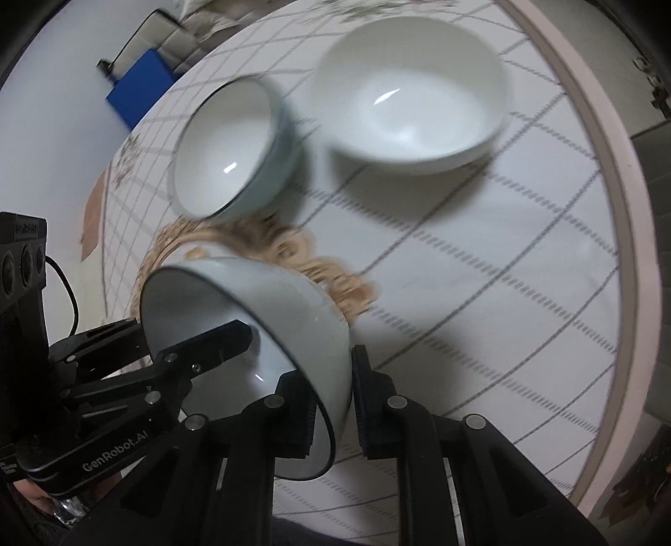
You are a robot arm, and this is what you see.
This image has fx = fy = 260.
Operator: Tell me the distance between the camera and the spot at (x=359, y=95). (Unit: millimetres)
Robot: about 155 millimetres
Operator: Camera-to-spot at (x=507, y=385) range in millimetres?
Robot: about 125 millimetres
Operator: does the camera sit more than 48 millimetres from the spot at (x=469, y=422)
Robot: yes
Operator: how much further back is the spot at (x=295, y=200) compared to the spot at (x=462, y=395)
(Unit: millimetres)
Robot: about 43 millimetres
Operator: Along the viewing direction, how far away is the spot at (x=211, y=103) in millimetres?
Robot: about 153 millimetres
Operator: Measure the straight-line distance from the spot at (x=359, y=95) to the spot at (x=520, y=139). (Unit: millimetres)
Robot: about 120 millimetres
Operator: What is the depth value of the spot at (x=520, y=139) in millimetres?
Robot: about 112 millimetres
